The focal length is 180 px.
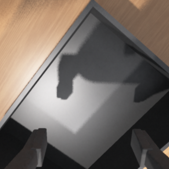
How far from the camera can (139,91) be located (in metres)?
0.180

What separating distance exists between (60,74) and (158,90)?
0.324ft

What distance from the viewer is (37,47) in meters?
0.170

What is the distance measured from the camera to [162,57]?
0.173m

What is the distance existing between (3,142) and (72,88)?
9.0cm

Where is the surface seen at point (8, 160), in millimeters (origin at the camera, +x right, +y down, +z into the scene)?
(-72, 72, 168)

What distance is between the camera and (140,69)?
0.568ft

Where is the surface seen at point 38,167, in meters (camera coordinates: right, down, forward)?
(-0.049, 0.087, 0.185)

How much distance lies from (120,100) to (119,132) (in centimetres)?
3.8

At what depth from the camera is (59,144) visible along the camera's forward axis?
0.200 metres

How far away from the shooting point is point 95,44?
0.545 ft

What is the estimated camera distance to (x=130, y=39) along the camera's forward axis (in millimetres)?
115

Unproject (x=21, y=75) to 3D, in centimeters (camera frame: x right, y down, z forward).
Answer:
(-6.4, -0.9, 17.9)

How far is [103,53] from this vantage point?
0.169 meters

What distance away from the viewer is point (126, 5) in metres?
0.159
